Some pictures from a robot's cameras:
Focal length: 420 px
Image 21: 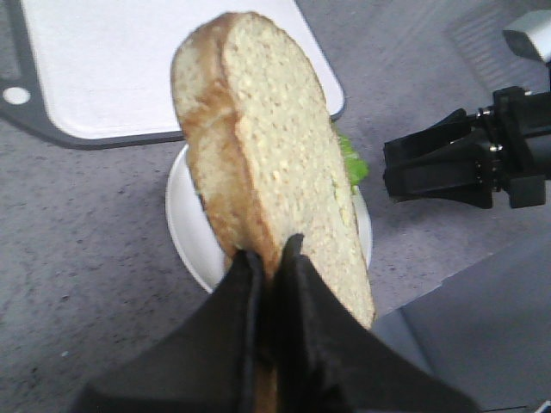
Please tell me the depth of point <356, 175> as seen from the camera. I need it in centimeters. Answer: About 36.3 centimetres.
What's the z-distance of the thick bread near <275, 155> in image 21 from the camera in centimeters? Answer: About 12.7 centimetres.
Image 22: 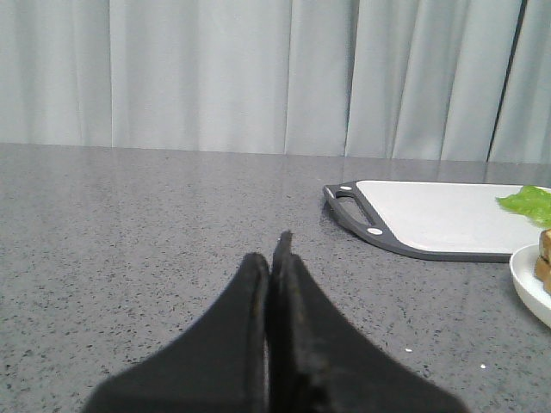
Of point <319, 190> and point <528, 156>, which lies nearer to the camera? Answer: Point <319, 190>.
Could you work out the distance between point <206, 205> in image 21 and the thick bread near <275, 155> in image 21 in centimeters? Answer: About 2.6 centimetres.
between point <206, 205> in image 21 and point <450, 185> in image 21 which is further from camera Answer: Point <450, 185> in image 21.
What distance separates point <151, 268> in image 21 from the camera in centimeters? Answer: About 30.0 centimetres.
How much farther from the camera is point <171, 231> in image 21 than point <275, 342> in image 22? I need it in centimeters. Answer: 19.4 centimetres.
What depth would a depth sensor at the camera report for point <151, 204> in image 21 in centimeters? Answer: About 32.3 centimetres.
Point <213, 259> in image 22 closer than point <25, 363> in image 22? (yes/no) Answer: No.
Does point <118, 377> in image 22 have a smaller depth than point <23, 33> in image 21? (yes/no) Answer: Yes.
